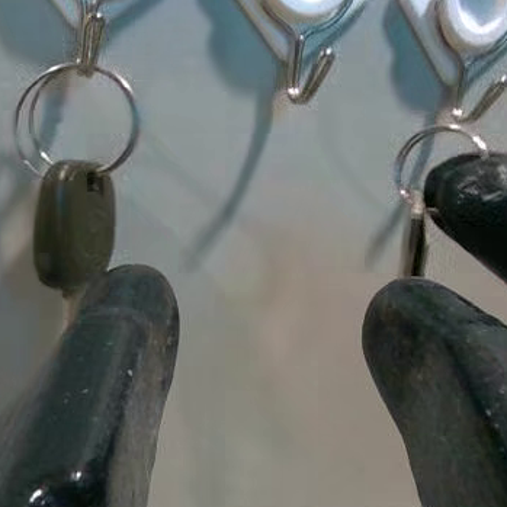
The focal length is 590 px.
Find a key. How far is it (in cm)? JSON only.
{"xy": [74, 217], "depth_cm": 14.0}
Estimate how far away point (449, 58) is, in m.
0.183
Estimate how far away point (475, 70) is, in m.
0.187
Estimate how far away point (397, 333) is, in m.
0.094
